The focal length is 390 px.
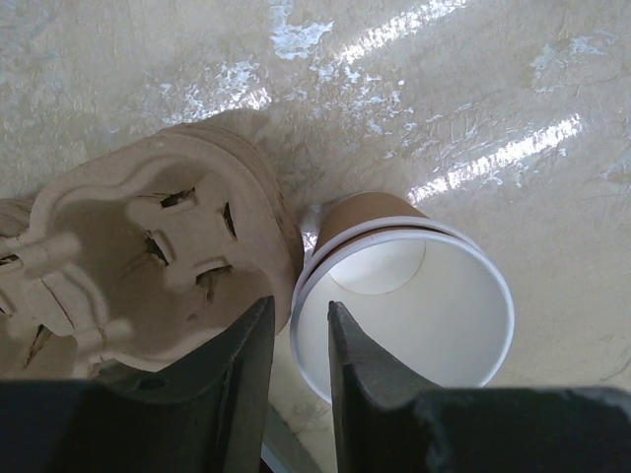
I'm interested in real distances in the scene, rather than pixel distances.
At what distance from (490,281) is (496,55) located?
134mm

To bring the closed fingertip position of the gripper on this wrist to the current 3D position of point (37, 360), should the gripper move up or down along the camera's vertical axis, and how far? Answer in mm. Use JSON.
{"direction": "down", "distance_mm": 42}

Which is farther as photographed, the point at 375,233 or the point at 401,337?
the point at 401,337

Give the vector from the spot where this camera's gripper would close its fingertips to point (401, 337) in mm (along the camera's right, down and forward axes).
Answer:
(50, 27, 54)

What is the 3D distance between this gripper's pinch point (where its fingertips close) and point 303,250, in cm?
4.6

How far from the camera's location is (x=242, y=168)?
15.0 cm

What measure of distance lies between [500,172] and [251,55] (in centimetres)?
16.1

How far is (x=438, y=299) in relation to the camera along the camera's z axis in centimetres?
20.3

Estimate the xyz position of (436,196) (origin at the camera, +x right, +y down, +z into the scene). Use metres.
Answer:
(0.071, -0.027, 0.239)

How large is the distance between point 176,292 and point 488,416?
0.205 metres

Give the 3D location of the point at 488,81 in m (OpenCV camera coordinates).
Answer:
(0.093, -0.089, 0.214)

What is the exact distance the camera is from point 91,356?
0.188 metres

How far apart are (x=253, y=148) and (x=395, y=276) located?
0.388 ft

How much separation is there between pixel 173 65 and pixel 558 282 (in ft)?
0.919

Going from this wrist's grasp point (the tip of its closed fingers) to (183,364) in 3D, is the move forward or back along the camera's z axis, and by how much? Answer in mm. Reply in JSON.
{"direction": "back", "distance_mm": 66}

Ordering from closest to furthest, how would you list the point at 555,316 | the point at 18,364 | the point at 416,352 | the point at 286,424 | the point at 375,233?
1. the point at 375,233
2. the point at 416,352
3. the point at 18,364
4. the point at 555,316
5. the point at 286,424

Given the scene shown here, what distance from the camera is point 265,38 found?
8.10 inches

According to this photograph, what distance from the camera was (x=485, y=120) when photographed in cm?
22.2

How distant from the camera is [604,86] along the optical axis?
215 millimetres

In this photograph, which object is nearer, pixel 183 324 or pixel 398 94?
pixel 183 324

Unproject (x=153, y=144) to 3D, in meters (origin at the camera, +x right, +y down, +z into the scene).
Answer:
(-0.064, -0.036, 0.146)

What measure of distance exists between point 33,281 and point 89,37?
0.133 m

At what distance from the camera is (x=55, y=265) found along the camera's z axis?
6.66 inches

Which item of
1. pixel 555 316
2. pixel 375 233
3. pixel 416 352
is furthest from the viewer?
pixel 555 316

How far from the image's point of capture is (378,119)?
0.222 m

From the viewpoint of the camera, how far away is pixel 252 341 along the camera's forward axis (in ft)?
0.324
